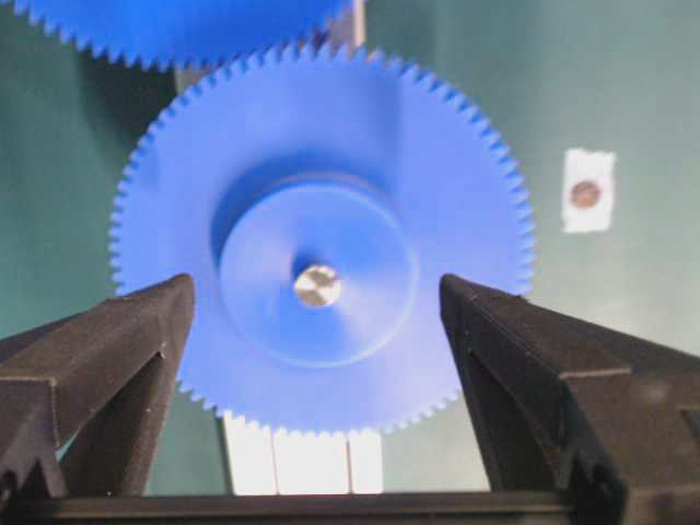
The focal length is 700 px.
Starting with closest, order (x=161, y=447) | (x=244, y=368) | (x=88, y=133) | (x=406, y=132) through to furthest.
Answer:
(x=406, y=132) < (x=244, y=368) < (x=88, y=133) < (x=161, y=447)

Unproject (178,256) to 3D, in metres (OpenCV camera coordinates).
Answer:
(-0.046, 0.000, 0.203)

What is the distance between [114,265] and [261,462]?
0.153 meters

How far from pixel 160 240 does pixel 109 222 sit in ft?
0.293

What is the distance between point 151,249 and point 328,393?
71mm

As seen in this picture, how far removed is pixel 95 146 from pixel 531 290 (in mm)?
183

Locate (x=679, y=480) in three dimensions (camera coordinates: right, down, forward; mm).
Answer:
(38, 25, 77)

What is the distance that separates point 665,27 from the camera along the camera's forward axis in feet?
0.807

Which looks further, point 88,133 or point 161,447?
point 161,447

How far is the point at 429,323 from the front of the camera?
0.210 m

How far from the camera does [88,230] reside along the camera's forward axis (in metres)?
0.282

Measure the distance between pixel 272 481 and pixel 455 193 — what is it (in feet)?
0.631

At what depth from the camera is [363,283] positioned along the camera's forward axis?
198mm

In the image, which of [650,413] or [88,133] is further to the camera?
[88,133]

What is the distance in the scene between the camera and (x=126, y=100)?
261mm

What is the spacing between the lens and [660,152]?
0.866 feet

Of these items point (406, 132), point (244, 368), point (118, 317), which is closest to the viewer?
point (118, 317)

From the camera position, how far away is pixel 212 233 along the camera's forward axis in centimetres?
20.0

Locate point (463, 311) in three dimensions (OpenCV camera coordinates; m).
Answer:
(0.025, 0.011, 0.141)

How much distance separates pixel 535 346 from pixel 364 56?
10.1 cm

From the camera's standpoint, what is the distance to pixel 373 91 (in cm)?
18.4

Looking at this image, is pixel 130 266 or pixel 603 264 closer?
pixel 130 266

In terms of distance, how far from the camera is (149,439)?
13.6cm
